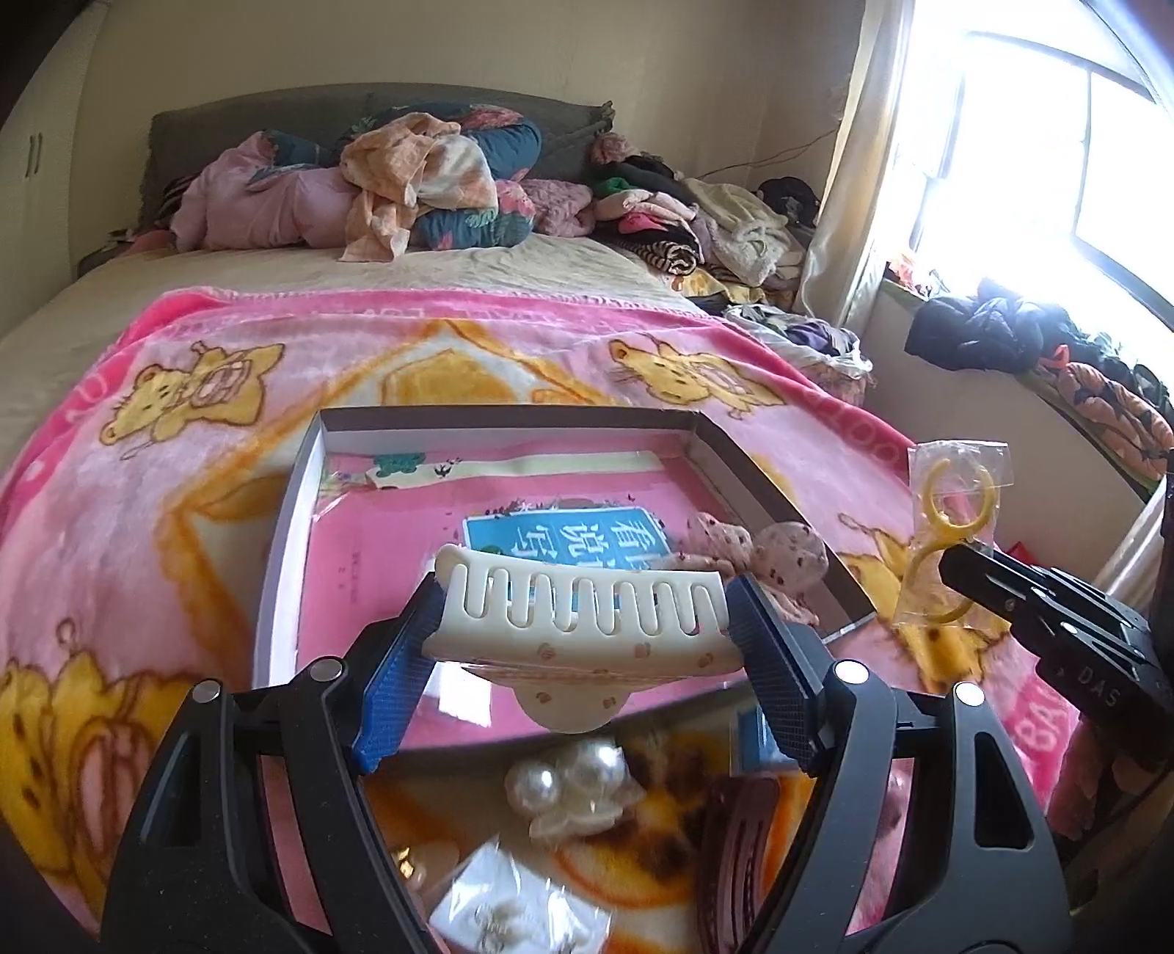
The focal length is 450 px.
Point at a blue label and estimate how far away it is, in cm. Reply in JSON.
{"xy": [566, 533], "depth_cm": 27.1}
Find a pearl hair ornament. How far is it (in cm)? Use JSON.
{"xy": [573, 789], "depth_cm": 12.9}
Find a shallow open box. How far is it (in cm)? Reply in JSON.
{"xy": [294, 514], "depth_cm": 20.3}
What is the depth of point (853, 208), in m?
1.36
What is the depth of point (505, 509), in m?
0.28
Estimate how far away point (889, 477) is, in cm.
43.4
